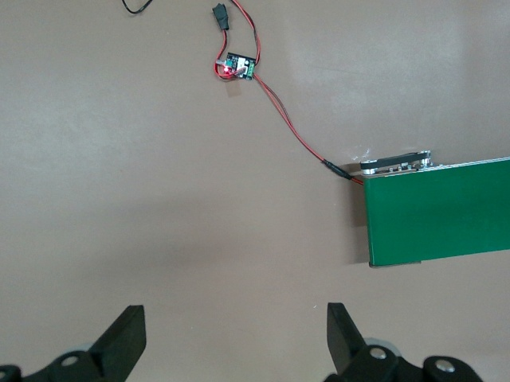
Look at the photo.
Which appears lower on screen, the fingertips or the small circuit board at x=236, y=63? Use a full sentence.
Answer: The fingertips are lower in the photo.
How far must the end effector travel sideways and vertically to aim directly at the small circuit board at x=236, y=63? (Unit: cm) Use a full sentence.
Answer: The end effector points straight at the small circuit board at x=236, y=63 after shifting 2.6 centimetres left and 24.9 centimetres up.
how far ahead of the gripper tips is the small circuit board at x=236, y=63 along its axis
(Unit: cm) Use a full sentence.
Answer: The forward offset of the small circuit board at x=236, y=63 from the gripper's fingertips along the approach axis is 37.1 centimetres.
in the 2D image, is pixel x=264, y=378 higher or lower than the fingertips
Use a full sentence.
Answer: In the 2D image, pixel x=264, y=378 appears lower than the fingertips.
